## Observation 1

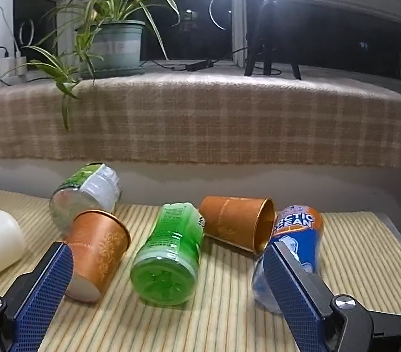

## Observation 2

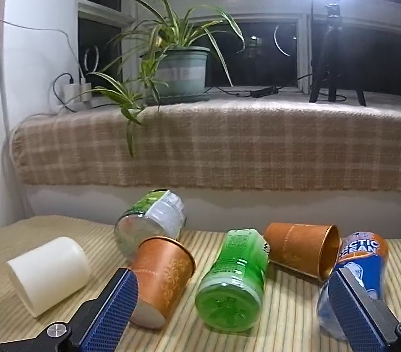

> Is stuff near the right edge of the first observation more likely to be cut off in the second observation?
Yes.
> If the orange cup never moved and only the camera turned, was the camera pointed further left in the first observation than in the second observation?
No.
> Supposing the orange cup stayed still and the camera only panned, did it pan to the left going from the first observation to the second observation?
Yes.
